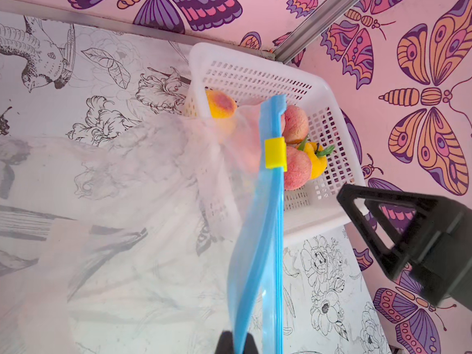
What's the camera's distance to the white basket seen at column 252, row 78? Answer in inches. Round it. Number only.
17
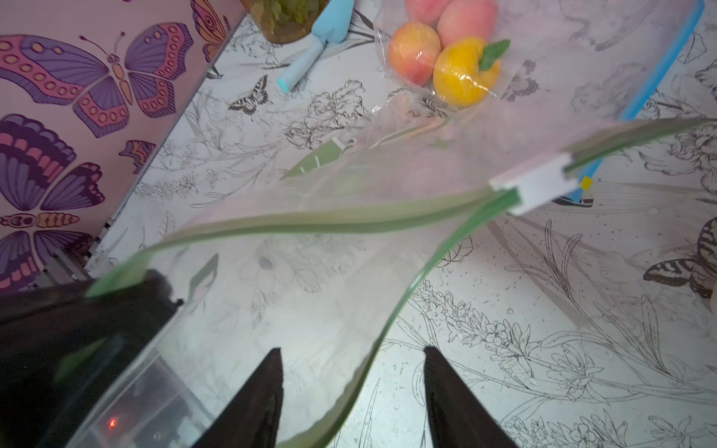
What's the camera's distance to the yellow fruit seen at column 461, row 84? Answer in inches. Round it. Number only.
12
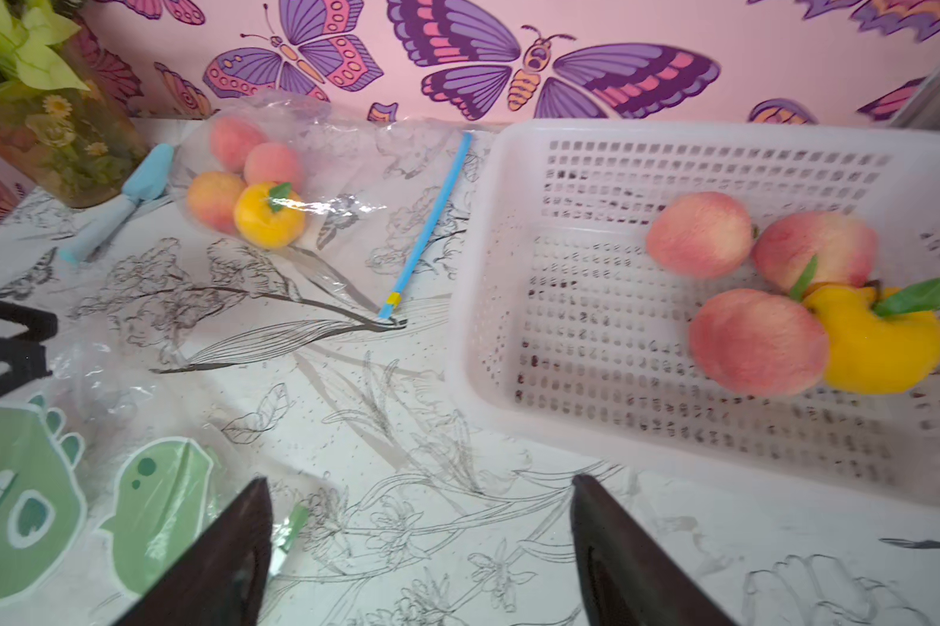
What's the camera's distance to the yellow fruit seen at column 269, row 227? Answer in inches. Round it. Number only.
17
